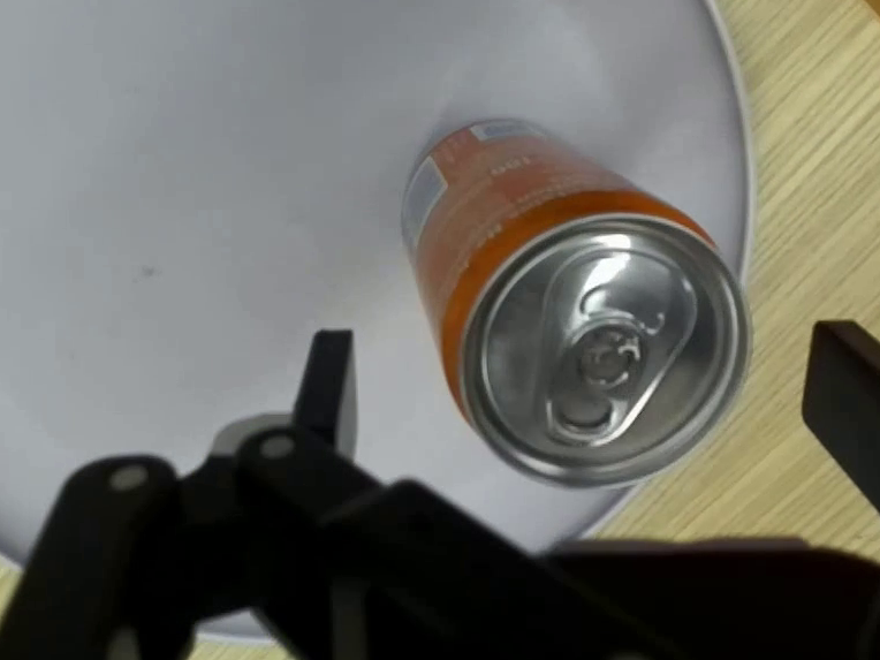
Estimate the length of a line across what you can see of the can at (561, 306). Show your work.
Physical size ≈ 5.3 cm
Edge pixels: (485, 438), (631, 185)
Apparent size = √((631 - 485)² + (438 - 185)²) = 292 px
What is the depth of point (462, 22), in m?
0.232
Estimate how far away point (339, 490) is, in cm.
10.2
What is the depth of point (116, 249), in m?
0.244
